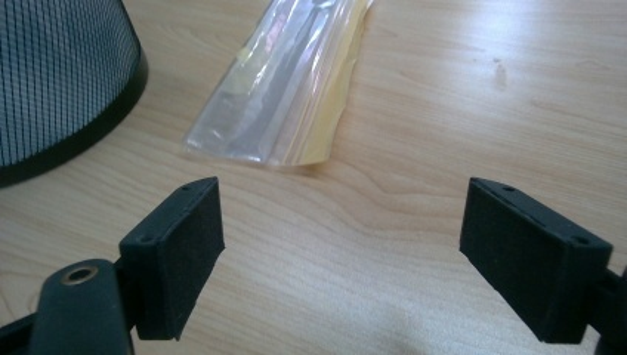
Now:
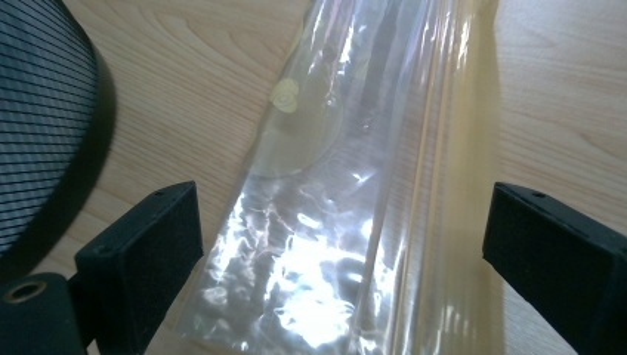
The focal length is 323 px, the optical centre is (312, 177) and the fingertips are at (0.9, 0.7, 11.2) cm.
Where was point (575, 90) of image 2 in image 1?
[402, 54]
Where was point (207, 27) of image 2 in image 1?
[203, 33]
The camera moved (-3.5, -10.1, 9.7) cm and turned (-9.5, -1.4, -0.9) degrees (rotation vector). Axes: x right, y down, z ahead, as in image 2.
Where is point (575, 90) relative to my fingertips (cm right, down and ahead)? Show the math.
Same point in image 1: (402, 54)
Lens distortion: small
With the camera's turn undone = (402, 54) rotated by (9.5, 1.4, 0.9) degrees = (421, -12)
Shift in x = 421 - 575 = -154 px
Pixels from centre = 421 - 312 = 109 px
Depth = (focal length * move right - pixels from centre * move ahead) / shift = (323 * (-3.5) - 109 * 9.7) / (-154) = (-1130.5 - 1057.3) / (-154) = -2187.8 / (-154) = 14.2 cm
Right of the camera = (x - centre x) * depth / focal length = (575 - 312) * 14.2 / 323 = 11.6 cm
Down from the camera = (y - centre y) * depth / focal length = (90 - 177) * 14.2 / 323 = -3.8 cm
From the fingertips = (right, down, depth) - fingertips = (11.6, -3.8, 14.2) - (0.9, 0.7, 11.2) = (10.7, -4.5, 3.0) cm
Would closing now pinch that exact spot? no
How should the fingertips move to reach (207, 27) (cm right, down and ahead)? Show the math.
Same point in image 1: (203, 33)
Lens distortion: small
With the camera's turn undone = (203, 33) rotated by (9.5, 1.4, 0.9) degrees = (205, -37)
Shift in y = -37 - 27 = -64 px
Pixels from centre = -37 - 177 = -214 px
Depth = (focal length * move down - pixels from centre * move ahead) / shift = (323 * (-10.1) - (-214) * 9.7) / (-64) = (-3262.3 - (-2075.8)) / (-64) = -1186.5 / (-64) = 18.5 cm
Right of the camera = (x - centre x) * depth / focal length = (207 - 312) * 18.5 / 323 = -6.0 cm
Down from the camera = (y - centre y) * depth / focal length = (27 - 177) * 18.5 / 323 = -8.6 cm
From the fingertips = (right, down, depth) - fingertips = (-6.0, -8.6, 18.5) - (0.9, 0.7, 11.2) = (-6.9, -9.3, 7.3) cm
Would closing now pinch that exact spot? no
